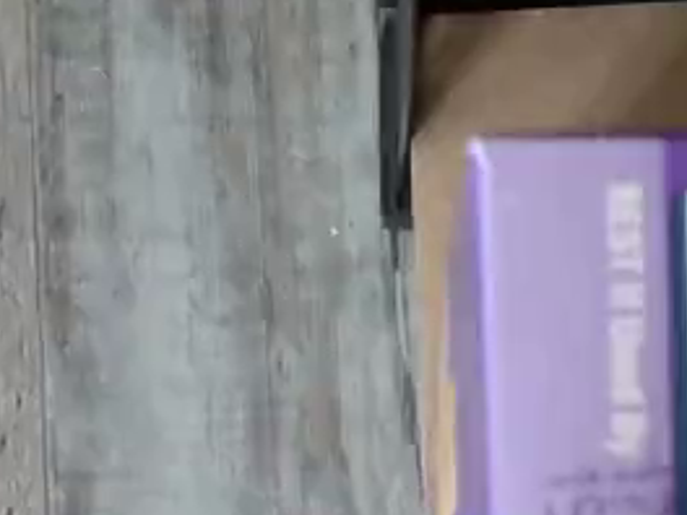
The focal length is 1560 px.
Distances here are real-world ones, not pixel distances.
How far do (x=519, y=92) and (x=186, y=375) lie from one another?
0.117m

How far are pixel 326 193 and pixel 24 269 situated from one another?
0.076 meters

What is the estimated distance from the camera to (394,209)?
0.372 metres

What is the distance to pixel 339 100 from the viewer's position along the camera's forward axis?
38.8 centimetres

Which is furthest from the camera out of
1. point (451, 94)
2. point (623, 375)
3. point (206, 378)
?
point (206, 378)

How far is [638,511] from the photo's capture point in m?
0.103

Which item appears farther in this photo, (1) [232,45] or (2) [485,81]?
(1) [232,45]

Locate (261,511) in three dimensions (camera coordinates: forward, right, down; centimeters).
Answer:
(37.5, -2.0, 6.1)

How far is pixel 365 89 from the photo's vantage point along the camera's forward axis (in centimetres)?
38.8

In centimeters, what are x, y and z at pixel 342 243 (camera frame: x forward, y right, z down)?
(38.3, 0.0, -0.3)

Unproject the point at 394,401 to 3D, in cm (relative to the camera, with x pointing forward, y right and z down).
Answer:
(37.8, 1.2, 3.5)

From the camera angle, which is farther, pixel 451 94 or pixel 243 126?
pixel 243 126

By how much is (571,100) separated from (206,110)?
11.0 cm

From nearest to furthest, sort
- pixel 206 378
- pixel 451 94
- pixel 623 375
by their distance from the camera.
pixel 623 375, pixel 451 94, pixel 206 378

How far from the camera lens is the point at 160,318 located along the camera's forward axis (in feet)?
1.250

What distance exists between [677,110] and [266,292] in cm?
11.7

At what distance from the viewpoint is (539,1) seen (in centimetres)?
31.3

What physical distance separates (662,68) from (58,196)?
0.153 metres

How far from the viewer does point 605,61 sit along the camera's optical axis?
0.311 metres

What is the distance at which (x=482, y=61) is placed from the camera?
12.26 inches

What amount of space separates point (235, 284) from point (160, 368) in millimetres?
27

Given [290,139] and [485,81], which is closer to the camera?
[485,81]

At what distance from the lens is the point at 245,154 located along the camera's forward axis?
0.386 metres
